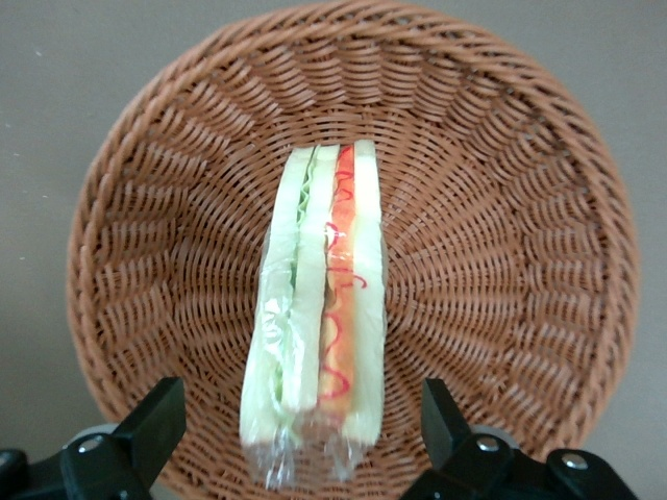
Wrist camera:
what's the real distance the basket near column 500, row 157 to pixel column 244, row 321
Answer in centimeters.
That's roughly 17.9 cm.
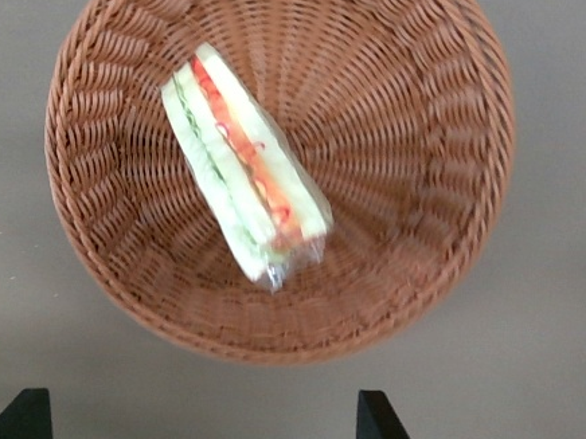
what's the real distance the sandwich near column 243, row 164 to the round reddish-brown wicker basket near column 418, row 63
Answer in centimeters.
That's roughly 15.1 cm.
